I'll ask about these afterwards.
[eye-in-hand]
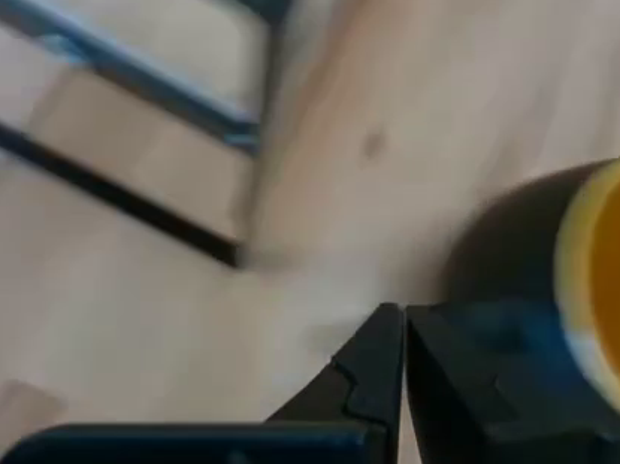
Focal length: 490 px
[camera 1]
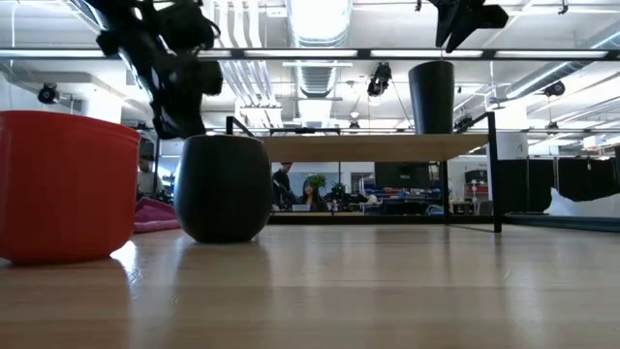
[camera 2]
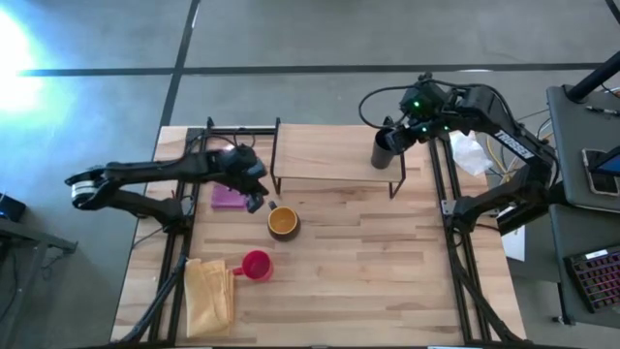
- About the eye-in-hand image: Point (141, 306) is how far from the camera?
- 8.3 inches
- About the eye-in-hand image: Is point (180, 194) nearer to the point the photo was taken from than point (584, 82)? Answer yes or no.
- yes
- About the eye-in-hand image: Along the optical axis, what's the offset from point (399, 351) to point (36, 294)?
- 5.0 inches
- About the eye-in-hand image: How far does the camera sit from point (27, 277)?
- 8.2 inches
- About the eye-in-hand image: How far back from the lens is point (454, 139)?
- 9.9 inches
